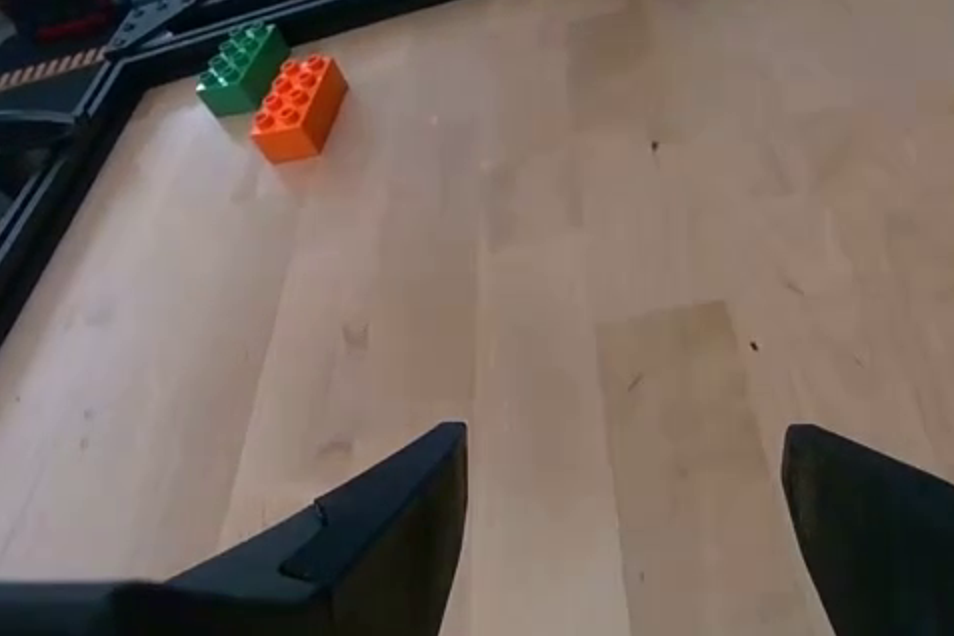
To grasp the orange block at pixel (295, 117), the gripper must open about 3.5cm.
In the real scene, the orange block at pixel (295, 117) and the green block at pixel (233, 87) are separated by 7.8cm, point to point.
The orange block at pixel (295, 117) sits 33.9cm from the camera.
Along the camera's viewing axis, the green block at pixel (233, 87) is 38.2cm out.
